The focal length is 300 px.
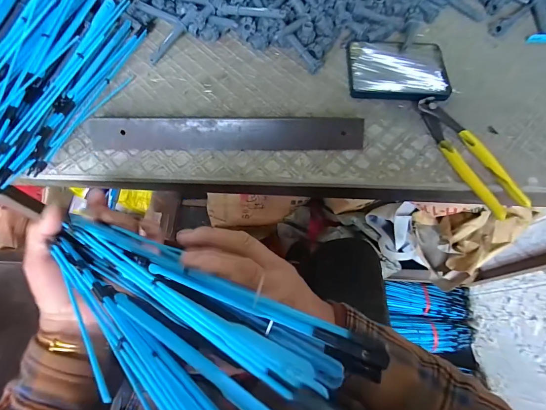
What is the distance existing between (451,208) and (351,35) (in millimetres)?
537

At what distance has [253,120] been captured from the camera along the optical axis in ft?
1.136

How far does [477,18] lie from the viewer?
0.454 metres

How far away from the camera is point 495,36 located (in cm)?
44.6

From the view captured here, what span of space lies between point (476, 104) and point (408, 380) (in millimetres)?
355

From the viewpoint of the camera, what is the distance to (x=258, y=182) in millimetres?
347

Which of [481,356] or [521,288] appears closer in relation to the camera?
[521,288]

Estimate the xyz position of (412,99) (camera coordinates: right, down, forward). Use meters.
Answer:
(0.180, -0.136, 0.391)

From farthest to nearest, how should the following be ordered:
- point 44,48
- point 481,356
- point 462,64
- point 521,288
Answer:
1. point 481,356
2. point 521,288
3. point 462,64
4. point 44,48

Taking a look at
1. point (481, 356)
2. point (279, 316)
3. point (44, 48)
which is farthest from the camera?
point (481, 356)

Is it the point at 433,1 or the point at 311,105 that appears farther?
the point at 433,1

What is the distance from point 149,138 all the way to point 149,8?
216 mm

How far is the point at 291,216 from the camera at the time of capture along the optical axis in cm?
102.4

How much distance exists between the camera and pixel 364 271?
0.521 metres

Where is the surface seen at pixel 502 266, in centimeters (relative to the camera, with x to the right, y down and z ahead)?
(66.4, 17.8, 88.0)

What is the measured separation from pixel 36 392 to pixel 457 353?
3.733 feet

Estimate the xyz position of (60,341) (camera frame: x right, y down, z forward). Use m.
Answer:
(-0.175, 0.112, 0.243)

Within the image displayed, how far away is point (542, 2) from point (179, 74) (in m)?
0.551

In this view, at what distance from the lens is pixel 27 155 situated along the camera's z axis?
0.325m

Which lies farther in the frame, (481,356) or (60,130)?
(481,356)

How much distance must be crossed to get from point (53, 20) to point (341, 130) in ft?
1.153

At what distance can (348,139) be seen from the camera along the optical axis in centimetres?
35.9

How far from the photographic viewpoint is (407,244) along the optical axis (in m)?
0.872
